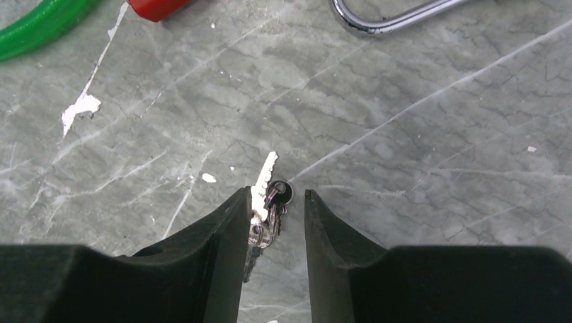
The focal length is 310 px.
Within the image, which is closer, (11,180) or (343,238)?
(343,238)

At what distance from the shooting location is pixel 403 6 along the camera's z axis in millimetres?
143

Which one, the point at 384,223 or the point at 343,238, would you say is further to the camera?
the point at 384,223

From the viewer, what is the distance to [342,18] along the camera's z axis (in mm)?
142

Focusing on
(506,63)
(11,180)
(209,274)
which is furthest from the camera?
(11,180)

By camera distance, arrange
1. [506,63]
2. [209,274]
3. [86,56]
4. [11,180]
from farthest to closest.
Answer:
[11,180] > [86,56] > [506,63] > [209,274]

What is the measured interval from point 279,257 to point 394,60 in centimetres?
12.8

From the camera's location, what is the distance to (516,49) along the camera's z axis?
14.3cm

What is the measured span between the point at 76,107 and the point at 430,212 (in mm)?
208

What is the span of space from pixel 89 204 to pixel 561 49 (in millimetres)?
268

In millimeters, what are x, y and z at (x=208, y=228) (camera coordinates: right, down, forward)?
(-23, 20, 93)

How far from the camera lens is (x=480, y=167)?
0.525 feet

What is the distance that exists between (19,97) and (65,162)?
0.144ft

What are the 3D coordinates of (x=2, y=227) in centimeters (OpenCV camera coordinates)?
(-18.7, 4.4, 20.3)

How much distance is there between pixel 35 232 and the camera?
20.1 cm

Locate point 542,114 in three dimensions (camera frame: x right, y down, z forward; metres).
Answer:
(0.128, -0.023, 0.150)

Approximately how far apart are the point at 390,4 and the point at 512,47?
0.062 meters

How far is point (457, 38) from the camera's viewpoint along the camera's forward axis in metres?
0.145

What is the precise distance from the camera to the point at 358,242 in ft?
0.270

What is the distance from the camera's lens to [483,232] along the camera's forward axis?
6.67 inches

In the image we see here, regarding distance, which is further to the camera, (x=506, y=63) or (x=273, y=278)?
(x=273, y=278)

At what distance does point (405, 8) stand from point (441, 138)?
0.067 m

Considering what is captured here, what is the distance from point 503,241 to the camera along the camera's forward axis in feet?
0.557
